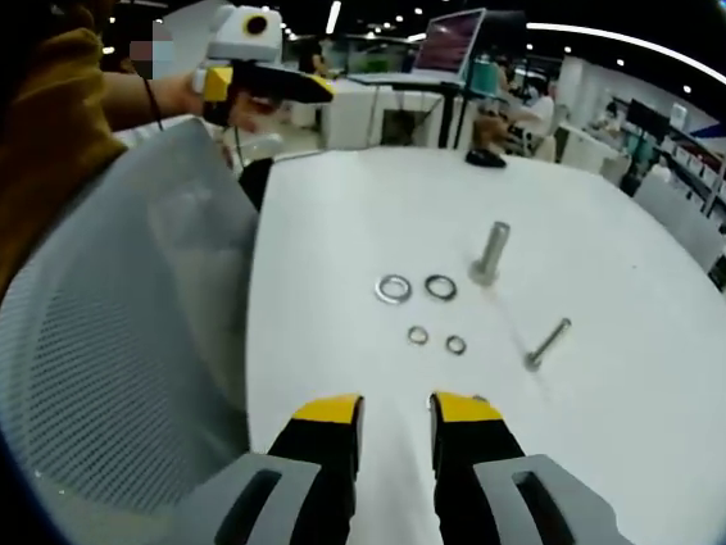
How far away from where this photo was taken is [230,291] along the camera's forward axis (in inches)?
10.10

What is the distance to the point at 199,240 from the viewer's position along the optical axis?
235mm

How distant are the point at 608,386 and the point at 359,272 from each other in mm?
286

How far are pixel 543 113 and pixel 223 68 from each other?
8.408 ft

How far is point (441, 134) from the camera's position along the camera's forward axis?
32.01 inches

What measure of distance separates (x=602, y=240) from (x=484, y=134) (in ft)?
6.88

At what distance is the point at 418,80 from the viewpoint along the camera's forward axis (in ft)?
1.76

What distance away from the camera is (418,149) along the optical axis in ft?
1.93

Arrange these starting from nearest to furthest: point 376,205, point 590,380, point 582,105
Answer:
point 590,380 → point 376,205 → point 582,105

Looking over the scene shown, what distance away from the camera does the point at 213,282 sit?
9.34 inches

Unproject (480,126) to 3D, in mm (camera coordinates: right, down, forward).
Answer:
(1004, -1300, 1980)

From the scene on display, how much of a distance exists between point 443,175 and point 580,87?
508.7cm

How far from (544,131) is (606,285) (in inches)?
88.77

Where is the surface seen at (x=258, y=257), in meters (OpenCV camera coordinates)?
(-0.117, -0.017, 0.288)

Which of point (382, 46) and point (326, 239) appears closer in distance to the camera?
point (326, 239)

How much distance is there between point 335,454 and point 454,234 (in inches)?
12.22

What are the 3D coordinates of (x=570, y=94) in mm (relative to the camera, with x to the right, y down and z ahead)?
(3390, -3068, 2803)

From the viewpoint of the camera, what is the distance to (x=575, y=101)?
2.82 m

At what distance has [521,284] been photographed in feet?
0.88

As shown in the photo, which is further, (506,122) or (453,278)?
(506,122)

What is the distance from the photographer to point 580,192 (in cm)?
52.5

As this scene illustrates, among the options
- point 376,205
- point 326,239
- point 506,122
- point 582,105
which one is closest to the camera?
point 326,239

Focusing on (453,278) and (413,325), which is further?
(453,278)
